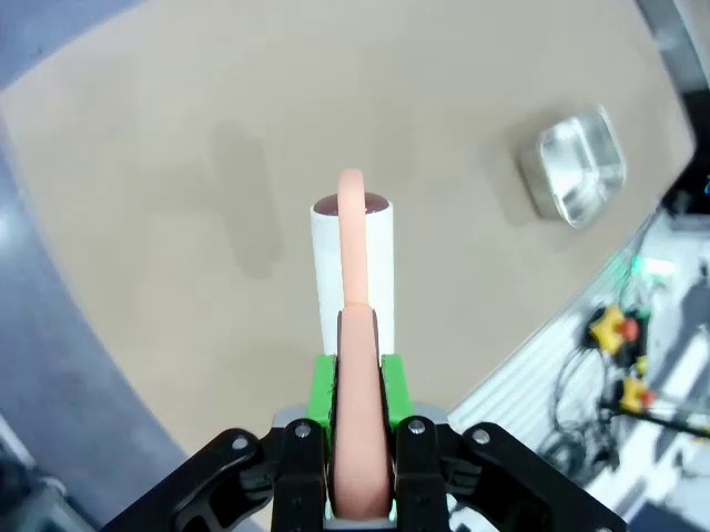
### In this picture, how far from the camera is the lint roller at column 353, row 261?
It's roughly 16.5 cm from the lens.

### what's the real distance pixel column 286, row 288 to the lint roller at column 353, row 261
I get 24.8 cm.

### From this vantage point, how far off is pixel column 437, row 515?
Somewhere near 7.5 cm.

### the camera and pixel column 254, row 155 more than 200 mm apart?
Yes.

